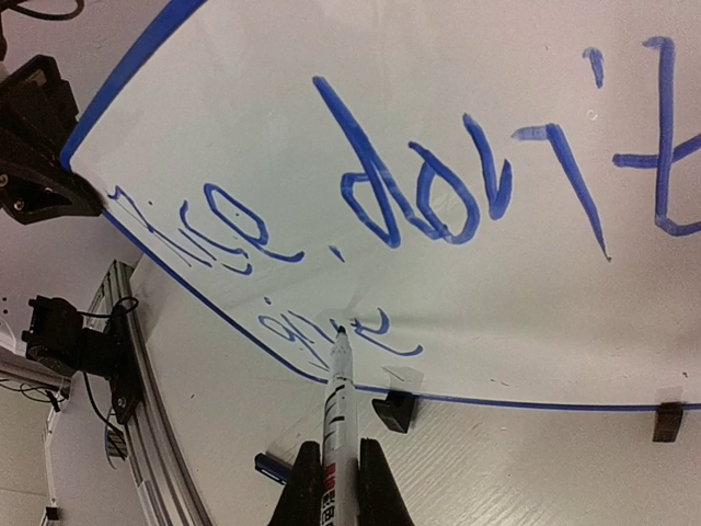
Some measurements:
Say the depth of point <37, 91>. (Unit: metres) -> About 0.134 metres.
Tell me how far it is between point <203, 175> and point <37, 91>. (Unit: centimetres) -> About 13.1 centimetres apart.
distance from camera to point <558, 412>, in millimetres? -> About 173 millimetres.
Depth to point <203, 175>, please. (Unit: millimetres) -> The camera is 107 millimetres from point <203, 175>.
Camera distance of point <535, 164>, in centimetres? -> The camera is 6.6 centimetres from point <535, 164>.
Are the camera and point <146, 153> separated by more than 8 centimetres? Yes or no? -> yes
